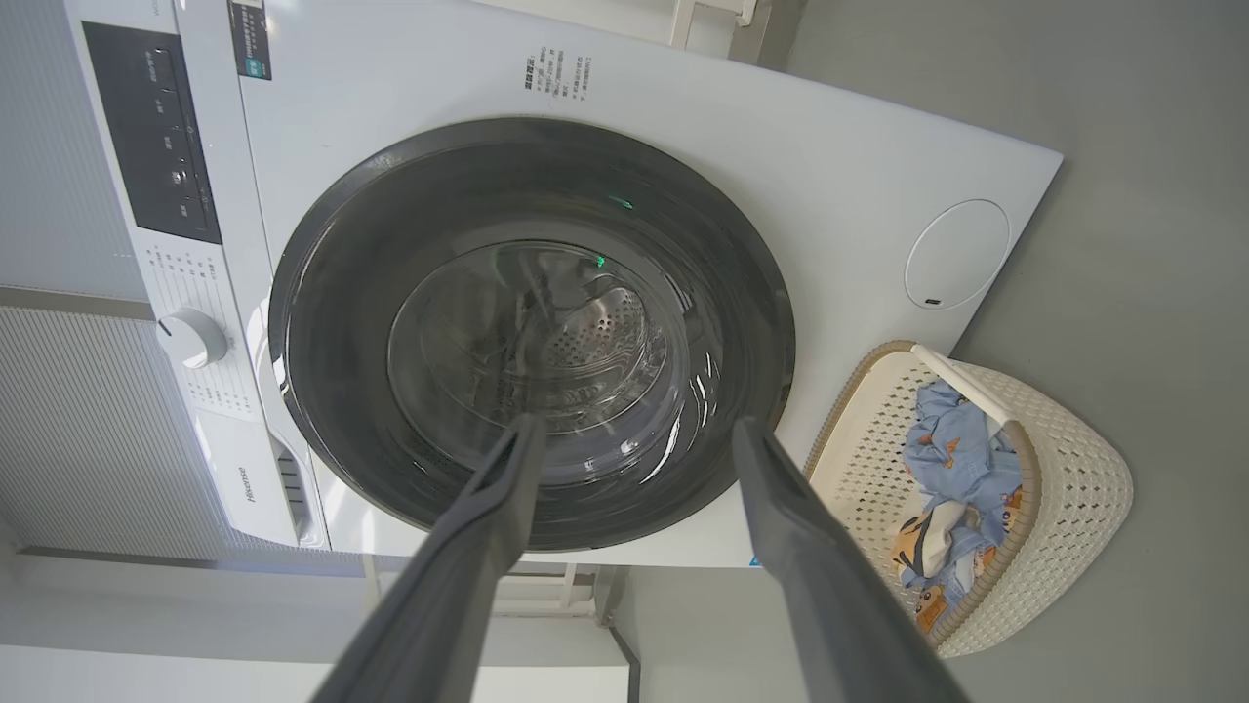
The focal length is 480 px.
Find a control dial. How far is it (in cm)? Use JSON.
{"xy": [192, 337], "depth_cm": 41.0}
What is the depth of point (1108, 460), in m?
0.342
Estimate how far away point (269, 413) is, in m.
0.471
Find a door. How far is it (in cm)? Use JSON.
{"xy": [332, 293], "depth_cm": 37.0}
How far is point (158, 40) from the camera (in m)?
0.306
